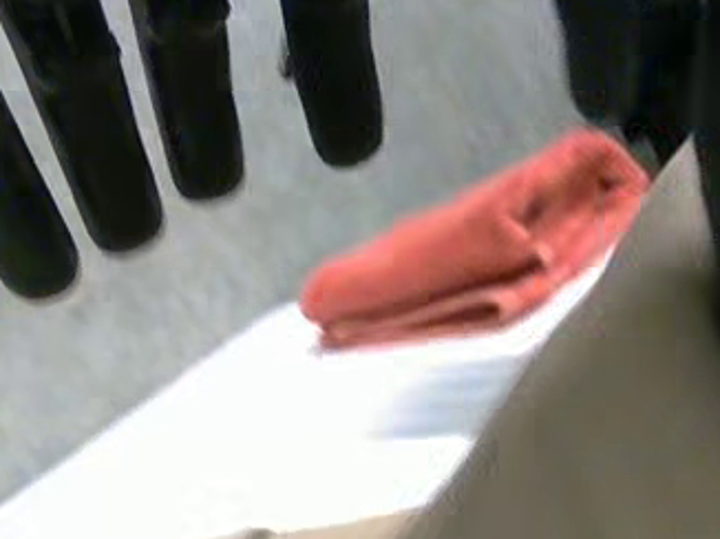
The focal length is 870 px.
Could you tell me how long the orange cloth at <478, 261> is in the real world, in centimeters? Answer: 26.8 cm
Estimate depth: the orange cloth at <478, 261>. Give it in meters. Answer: 0.561 m
